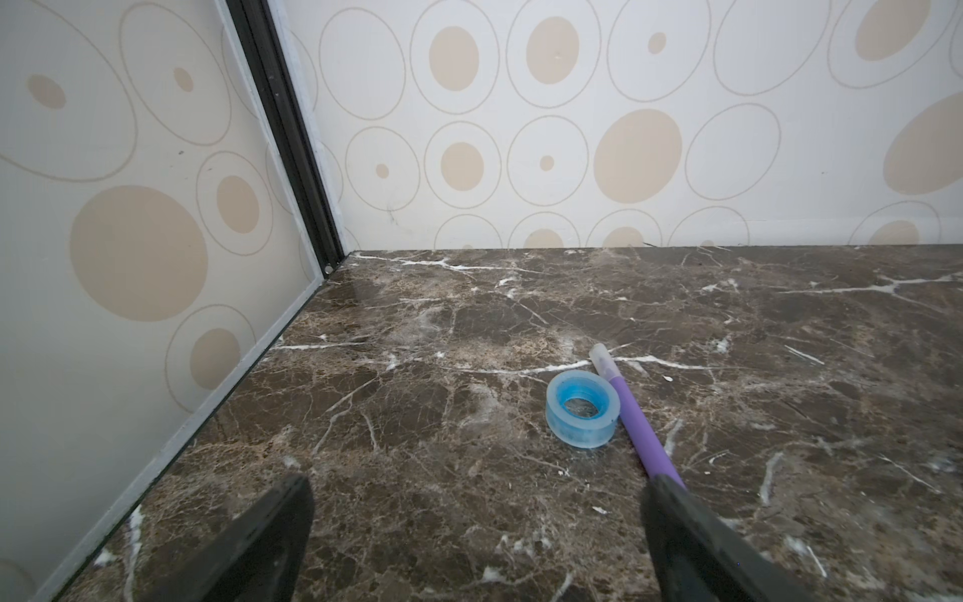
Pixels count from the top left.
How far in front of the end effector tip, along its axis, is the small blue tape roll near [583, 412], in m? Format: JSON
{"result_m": 0.119}
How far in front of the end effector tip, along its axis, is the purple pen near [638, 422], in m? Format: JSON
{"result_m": 0.101}
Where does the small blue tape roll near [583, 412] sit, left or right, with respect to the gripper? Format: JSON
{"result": "right"}
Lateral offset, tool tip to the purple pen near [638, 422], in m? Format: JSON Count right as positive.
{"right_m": 0.107}
